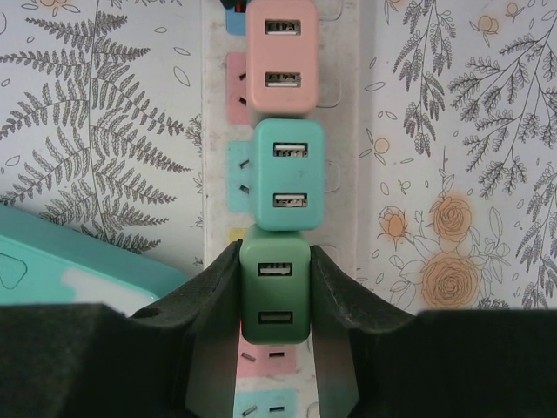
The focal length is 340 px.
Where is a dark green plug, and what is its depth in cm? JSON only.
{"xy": [275, 300], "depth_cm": 12.2}
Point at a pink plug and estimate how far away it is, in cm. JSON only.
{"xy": [281, 52], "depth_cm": 11.8}
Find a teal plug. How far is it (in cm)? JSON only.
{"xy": [290, 174], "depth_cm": 12.2}
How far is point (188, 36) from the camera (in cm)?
18.6
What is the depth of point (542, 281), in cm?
22.6
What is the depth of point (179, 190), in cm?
19.1
